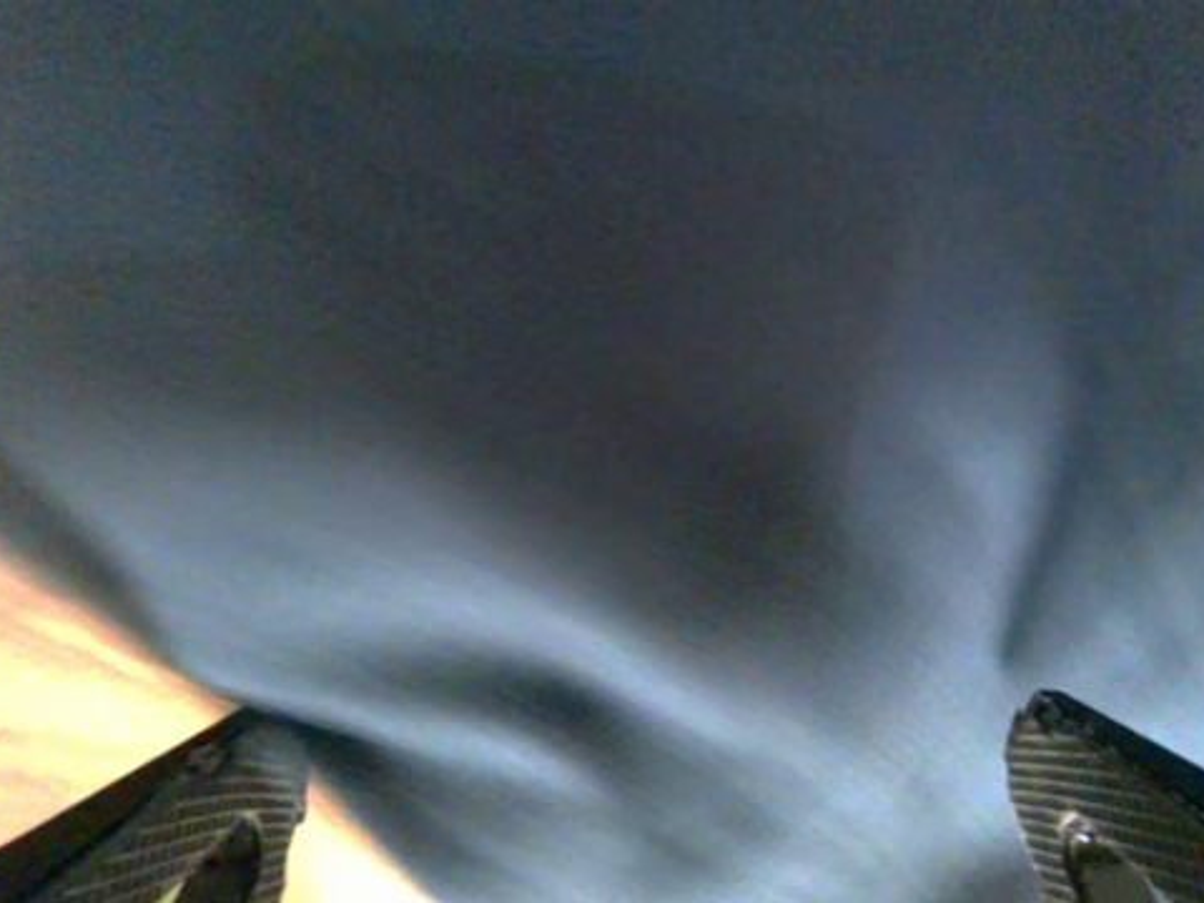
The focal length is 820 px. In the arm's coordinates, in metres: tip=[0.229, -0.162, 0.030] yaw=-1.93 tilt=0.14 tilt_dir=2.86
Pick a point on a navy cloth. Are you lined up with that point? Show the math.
Navy cloth: pixel (660, 390)
Where the gripper would land: (650, 515)
Gap right in the picture ≈ 0.002 m
Gap up in the picture ≈ 0.023 m
Picture right, in the arm's axes = (cos(yaw), sin(yaw)) = (cos(-1.93), sin(-1.93)) = (-0.352, -0.936)
Picture up, in the arm's axes = (-sin(yaw), cos(yaw)) = (0.936, -0.352)
Move = gap right × picture right + gap up × picture up = 0.002 × (-0.352, -0.936) + 0.023 × (0.936, -0.352) = (0.021, -0.010) m
Goal = tip + move = (0.229, -0.162) + (0.021, -0.010) = (0.250, -0.172) m
Distance to move = √(0.021² + (-0.010)²) = 0.023 m
Lined up (within 0.02 m)? 0.023 ≥ 0.02, so no
